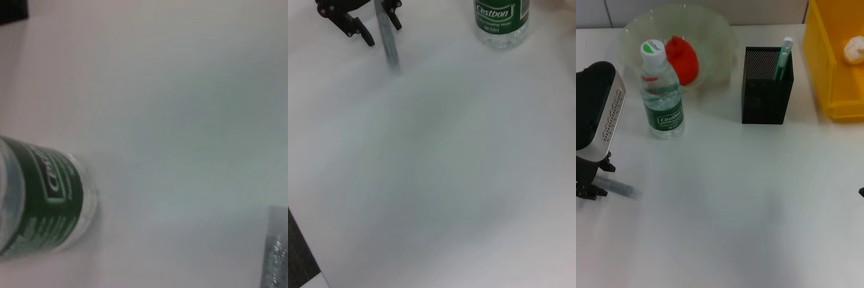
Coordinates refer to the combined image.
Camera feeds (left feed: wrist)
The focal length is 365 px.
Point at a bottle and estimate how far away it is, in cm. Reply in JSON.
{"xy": [42, 201], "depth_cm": 16.0}
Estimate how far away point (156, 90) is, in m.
0.23
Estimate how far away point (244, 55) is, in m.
0.23
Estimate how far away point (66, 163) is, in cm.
19.6
